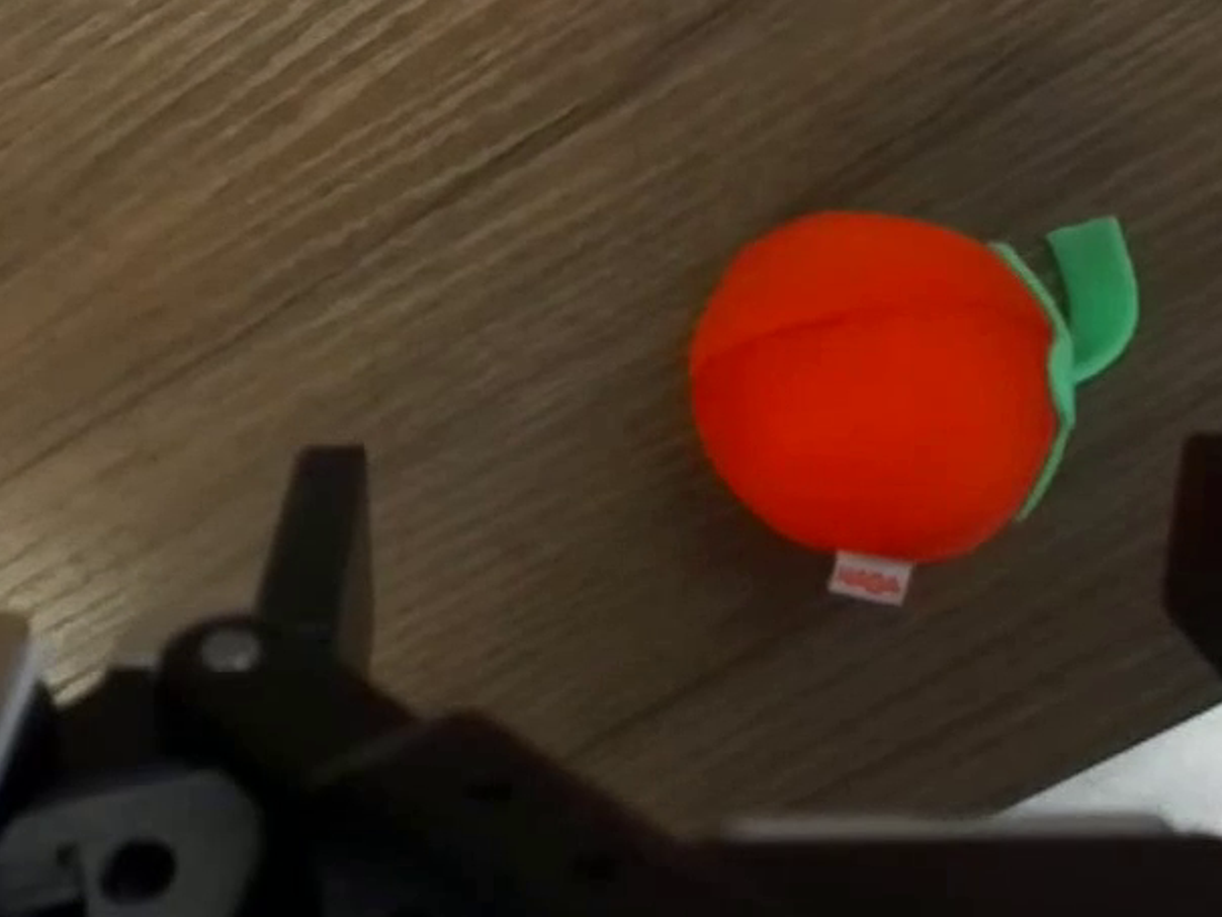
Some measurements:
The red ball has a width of 5.6 cm.
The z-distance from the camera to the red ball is 21.0 cm.
